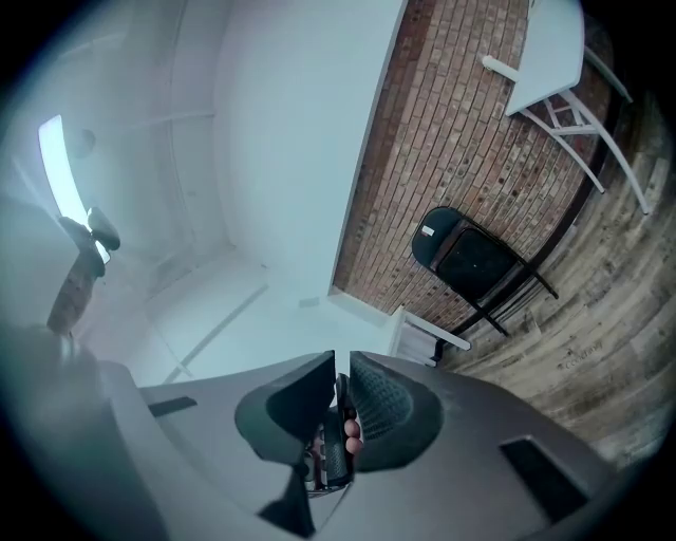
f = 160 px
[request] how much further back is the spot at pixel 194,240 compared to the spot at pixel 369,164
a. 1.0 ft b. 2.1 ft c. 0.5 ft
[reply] b
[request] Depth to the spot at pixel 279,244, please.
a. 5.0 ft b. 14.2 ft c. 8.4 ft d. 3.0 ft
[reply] a
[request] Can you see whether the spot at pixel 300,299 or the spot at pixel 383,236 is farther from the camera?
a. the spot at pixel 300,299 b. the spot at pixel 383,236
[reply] a
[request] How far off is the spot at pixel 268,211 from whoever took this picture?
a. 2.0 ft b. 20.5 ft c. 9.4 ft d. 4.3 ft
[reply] d
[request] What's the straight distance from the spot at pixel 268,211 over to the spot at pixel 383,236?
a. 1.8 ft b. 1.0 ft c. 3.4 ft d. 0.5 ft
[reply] c
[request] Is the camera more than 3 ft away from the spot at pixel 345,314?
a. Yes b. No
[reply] a
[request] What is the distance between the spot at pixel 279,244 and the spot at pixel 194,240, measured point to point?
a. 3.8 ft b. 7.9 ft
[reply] a
